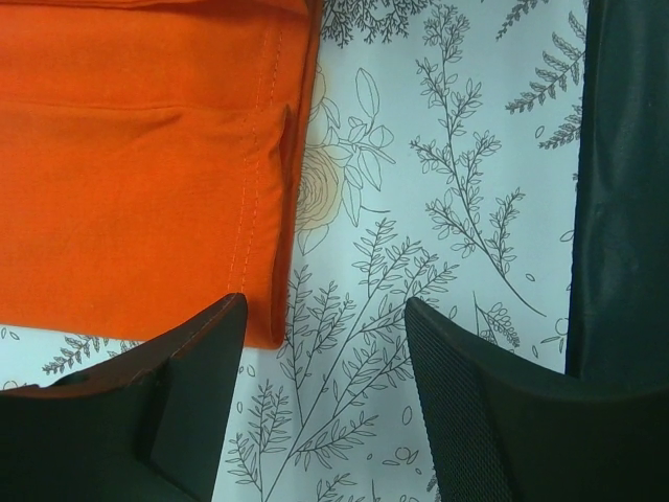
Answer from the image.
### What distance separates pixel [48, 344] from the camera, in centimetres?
18.4

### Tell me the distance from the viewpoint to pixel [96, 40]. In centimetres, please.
17.3

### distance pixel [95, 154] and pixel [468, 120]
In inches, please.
6.2

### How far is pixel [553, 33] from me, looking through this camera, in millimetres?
160

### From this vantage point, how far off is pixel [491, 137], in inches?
6.4

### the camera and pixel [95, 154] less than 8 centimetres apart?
nope

